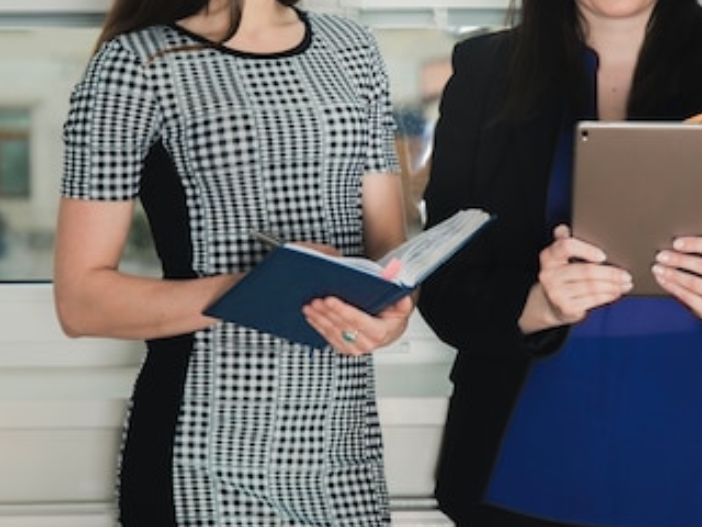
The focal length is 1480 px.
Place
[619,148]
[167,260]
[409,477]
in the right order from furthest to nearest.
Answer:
[409,477] > [167,260] > [619,148]

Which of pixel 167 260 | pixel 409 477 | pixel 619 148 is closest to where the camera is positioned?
pixel 619 148

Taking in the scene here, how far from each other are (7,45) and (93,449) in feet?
2.08

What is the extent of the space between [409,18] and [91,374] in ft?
2.38

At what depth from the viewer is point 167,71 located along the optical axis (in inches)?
63.7

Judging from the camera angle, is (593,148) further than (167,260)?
No

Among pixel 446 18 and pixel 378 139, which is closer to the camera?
pixel 378 139

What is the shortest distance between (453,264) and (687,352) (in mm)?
291

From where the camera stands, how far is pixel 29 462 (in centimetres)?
221

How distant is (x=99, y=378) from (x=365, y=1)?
0.69 m

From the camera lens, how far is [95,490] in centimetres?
221

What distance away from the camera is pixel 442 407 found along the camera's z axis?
212 cm

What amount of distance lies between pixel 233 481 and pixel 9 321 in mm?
772

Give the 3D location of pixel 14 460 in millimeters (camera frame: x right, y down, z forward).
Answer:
(-492, 286, 2214)

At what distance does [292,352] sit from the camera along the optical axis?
1.65m

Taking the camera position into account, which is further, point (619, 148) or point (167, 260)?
point (167, 260)

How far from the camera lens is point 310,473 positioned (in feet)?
5.39

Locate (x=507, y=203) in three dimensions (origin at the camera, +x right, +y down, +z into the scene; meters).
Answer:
(0.18, -0.07, 1.67)

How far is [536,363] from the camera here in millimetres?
1605

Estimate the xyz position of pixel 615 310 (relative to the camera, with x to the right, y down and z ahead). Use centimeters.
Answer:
(28, 5, 158)

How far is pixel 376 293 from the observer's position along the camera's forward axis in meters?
1.45

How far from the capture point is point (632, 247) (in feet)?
4.87

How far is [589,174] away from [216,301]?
39cm
